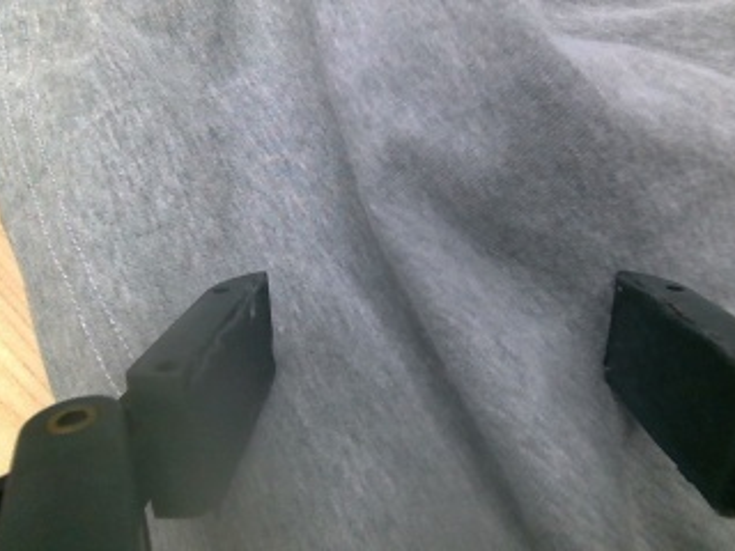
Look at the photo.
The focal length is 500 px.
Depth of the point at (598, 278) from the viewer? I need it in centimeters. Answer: 9.4 cm
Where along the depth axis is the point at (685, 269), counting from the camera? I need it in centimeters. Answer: 9.3 cm
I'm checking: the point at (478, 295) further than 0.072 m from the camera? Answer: yes
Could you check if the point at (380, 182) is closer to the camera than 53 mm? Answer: no
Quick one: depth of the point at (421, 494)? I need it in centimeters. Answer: 8.0 cm
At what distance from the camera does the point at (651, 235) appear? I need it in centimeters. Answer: 9.5 cm
